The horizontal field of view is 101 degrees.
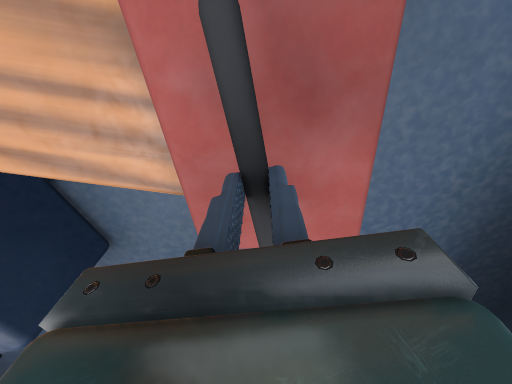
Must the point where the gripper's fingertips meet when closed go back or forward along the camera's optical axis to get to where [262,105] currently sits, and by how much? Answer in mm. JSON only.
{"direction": "forward", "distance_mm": 42}

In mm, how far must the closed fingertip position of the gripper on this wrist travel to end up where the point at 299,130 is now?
86

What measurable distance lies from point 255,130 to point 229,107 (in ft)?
0.064

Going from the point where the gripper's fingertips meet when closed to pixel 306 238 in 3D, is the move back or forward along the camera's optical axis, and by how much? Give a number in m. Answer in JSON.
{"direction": "back", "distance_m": 0.069}

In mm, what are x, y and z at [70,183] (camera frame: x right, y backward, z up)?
(-1025, -1168, 47)

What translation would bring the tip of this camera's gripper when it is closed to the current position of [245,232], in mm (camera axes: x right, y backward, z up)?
(-14, -126, -61)

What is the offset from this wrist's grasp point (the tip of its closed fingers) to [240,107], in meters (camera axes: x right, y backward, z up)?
(-0.009, 0.035, 0.039)

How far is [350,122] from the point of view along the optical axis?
0.660 ft

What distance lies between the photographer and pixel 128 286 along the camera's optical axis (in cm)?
6.4

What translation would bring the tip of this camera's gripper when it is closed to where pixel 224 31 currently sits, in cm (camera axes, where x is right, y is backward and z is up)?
(-1.5, 5.3, 6.8)

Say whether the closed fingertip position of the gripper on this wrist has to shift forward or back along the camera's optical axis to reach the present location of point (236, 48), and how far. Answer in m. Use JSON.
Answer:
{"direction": "back", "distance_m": 0.049}

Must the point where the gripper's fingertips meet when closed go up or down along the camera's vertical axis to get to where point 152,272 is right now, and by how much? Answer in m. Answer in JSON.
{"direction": "down", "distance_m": 0.033}

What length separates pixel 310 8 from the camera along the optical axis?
158mm

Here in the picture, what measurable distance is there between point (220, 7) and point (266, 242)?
14.8cm

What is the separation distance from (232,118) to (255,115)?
0.53 inches

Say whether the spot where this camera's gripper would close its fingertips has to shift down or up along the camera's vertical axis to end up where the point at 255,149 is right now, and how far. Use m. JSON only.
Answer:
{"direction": "up", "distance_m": 0.018}

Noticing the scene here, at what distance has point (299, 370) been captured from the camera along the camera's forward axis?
0.038 m

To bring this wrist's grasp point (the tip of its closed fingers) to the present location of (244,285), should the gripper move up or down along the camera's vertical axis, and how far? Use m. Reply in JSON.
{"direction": "down", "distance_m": 0.033}

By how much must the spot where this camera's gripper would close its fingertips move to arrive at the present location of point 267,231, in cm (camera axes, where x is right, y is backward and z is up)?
(0.9, -1.3, -3.9)

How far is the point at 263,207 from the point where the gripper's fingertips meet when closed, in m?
0.020
